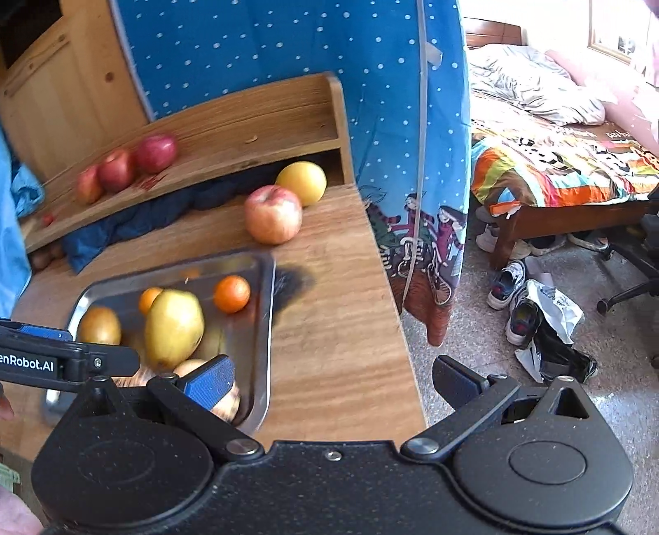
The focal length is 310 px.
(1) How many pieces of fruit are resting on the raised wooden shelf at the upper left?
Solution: Three pieces of fruit.
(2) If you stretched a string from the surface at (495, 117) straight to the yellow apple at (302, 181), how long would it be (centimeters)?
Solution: 152.0
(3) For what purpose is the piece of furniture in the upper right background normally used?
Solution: It is normally used for sleeping or resting.
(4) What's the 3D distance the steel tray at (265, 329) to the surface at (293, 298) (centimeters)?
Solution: 4.6
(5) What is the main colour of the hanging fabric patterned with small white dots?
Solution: The hanging fabric is mainly blue.
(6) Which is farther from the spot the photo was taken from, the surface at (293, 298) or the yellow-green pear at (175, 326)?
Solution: surface at (293, 298)
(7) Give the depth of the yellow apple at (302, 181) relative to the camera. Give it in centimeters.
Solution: 33.9
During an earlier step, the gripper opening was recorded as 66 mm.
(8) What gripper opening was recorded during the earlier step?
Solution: The recorded gripper opening was 66 mm.
